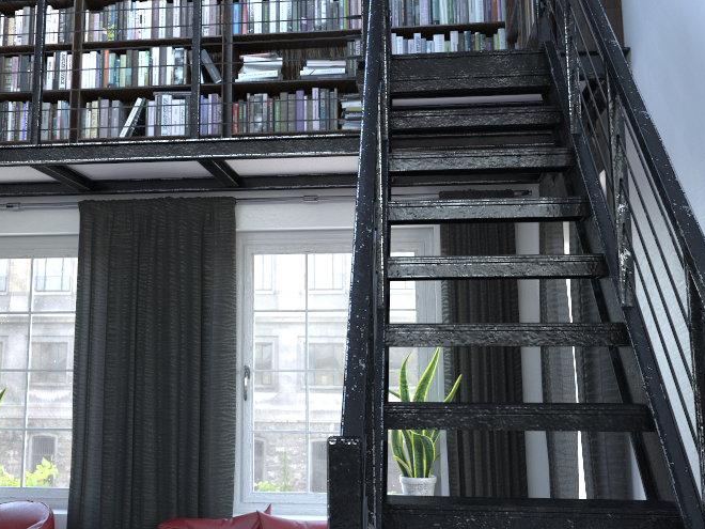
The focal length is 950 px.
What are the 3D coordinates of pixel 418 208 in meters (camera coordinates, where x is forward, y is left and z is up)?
(2.64, -0.18, 0.15)

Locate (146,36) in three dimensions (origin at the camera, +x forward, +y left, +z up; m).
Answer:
(5.36, 1.20, 1.32)

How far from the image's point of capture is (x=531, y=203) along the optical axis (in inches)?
103

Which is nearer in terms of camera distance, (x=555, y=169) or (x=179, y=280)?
(x=555, y=169)

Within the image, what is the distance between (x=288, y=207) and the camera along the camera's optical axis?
547 cm

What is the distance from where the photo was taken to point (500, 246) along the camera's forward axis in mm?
5285

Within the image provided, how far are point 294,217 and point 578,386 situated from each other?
6.92ft

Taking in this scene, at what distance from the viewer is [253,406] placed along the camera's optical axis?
5.50 meters

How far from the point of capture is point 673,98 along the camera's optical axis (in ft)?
9.20

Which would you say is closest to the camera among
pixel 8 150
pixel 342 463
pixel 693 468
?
pixel 342 463

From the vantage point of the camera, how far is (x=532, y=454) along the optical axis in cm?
525

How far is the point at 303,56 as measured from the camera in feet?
18.2

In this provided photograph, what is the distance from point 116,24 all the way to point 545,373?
3085mm

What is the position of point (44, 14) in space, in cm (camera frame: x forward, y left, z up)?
(472, 160, 129)

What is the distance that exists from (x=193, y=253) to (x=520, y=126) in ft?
8.87

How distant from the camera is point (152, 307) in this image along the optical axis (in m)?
5.35

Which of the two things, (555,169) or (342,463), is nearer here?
(342,463)

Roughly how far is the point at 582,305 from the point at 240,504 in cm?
260

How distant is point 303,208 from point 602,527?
12.5 feet

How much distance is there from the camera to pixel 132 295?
5357mm

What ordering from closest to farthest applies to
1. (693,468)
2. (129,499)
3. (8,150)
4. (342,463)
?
(342,463), (693,468), (8,150), (129,499)

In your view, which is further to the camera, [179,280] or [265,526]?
[179,280]

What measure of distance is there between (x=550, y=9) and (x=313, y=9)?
2.16 meters
